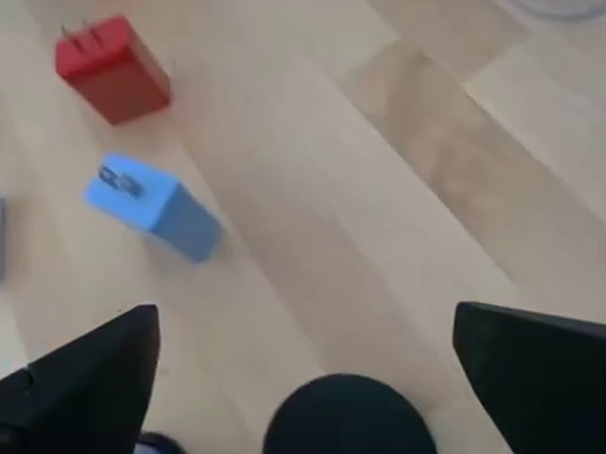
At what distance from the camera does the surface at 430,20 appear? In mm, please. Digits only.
292

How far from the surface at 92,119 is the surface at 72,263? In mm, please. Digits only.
102

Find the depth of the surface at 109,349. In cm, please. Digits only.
8.0

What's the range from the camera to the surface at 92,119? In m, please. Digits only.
0.327

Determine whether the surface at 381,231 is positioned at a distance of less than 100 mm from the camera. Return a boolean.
false

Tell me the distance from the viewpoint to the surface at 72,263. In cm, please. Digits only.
28.9

